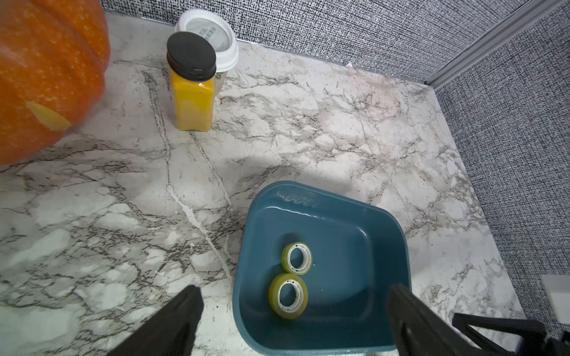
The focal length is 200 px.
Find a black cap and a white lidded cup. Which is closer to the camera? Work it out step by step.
Black cap: pixel (191, 56), depth ≈ 18.2 cm
White lidded cup: pixel (216, 33), depth ≈ 24.0 cm
Comparison: 18.2 < 24.0
Closer to the camera: black cap
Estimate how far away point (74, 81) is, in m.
0.155
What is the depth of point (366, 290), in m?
0.313
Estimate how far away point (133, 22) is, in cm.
27.1
